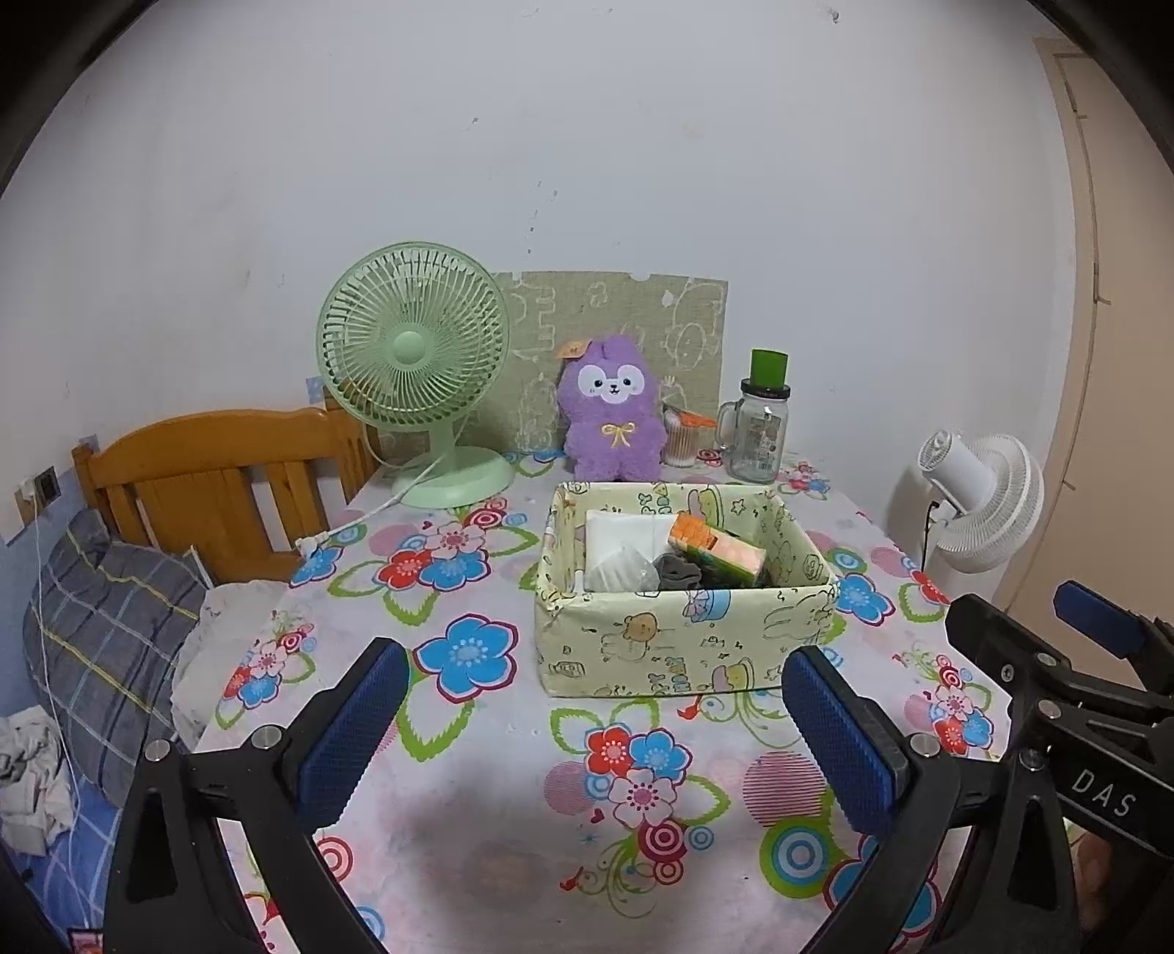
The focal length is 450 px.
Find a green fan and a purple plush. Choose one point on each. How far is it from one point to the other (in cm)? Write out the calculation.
Green fan: pixel (414, 366), depth ~ 42.9 cm
Purple plush: pixel (613, 418), depth ~ 58.9 cm
Gap in the image plane ~ 21.5 cm
Depth gap = 58.9 - 42.9 = 16.0 cm
Distance = sqrt(gap in the image plane**2 + depth gap**2) = sqrt(21.5**2 + 16.0**2) = 26.8 cm
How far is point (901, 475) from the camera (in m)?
0.808
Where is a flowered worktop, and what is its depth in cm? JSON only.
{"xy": [513, 807], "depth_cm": 23.0}
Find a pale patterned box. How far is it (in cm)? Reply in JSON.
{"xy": [682, 638], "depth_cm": 26.7}
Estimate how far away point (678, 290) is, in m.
0.625
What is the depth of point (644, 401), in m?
0.606
